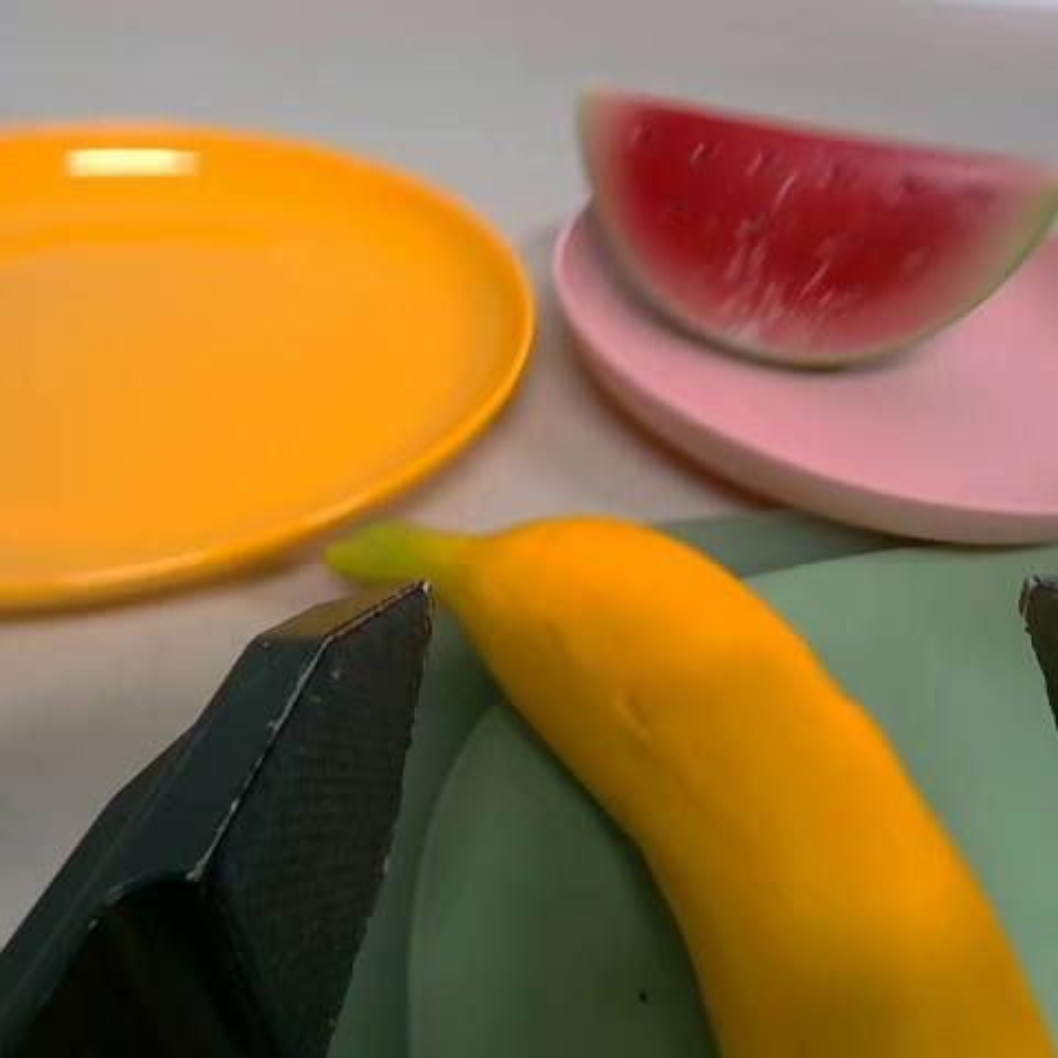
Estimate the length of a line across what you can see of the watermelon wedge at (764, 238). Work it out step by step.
Actual span: about 12.0 cm
Edge pixels: (587, 209), (1007, 279)
Span in the image = sqrt((1007 - 587)^2 + (279 - 209)^2) = 426 px
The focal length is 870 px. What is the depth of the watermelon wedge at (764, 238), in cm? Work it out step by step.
Depth = focal length * actual span / span in the image = 870 * 12.0 / 426 = 24.5 cm
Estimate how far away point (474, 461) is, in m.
0.217
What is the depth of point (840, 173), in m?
0.231
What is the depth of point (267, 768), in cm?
6.3
